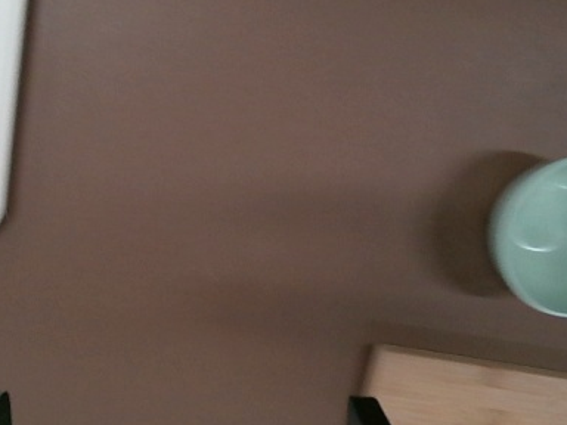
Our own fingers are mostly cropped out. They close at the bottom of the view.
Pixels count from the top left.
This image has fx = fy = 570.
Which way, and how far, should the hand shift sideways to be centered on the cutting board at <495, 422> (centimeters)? It comes to 24.2 cm right.
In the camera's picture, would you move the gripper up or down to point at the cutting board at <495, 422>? Down.
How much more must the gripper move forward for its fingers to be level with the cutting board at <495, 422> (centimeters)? About 29.1 cm, forward only.
